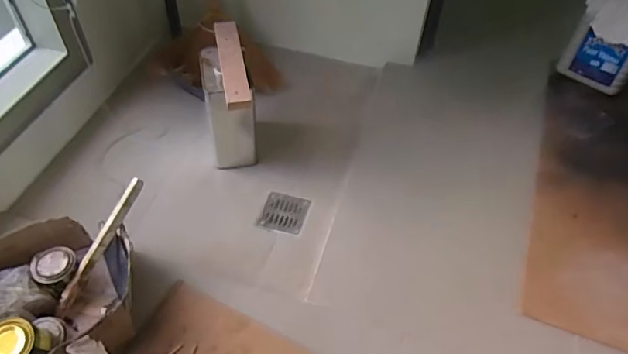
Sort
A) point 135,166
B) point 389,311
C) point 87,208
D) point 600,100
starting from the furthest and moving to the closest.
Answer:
point 600,100 → point 135,166 → point 87,208 → point 389,311

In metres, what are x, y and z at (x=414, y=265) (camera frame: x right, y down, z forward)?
(0.199, 0.175, 0.949)

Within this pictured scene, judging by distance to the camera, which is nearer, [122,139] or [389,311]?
[389,311]

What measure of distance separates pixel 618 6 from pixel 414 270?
0.858 metres

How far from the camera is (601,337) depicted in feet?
2.836

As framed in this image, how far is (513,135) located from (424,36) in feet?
1.308

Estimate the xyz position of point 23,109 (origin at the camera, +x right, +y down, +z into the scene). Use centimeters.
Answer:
(-62.0, -14.4, 101.0)

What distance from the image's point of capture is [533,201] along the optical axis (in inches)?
41.32

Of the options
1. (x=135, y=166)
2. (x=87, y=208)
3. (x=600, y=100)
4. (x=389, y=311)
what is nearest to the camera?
(x=389, y=311)

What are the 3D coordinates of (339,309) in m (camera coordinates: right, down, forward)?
(0.048, 0.251, 0.905)

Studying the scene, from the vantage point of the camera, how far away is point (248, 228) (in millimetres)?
1040

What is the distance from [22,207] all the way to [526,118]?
4.034 ft

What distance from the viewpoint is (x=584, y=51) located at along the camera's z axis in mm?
1298

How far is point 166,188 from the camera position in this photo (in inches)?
43.18

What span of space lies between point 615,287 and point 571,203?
0.204 meters

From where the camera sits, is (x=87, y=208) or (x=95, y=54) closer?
(x=87, y=208)

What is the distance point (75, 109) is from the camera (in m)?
1.147

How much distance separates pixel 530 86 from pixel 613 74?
0.709 ft

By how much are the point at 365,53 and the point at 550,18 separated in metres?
0.893

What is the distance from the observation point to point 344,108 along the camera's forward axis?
4.477 feet

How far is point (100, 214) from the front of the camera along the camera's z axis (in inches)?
38.54

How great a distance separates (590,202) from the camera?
3.453ft
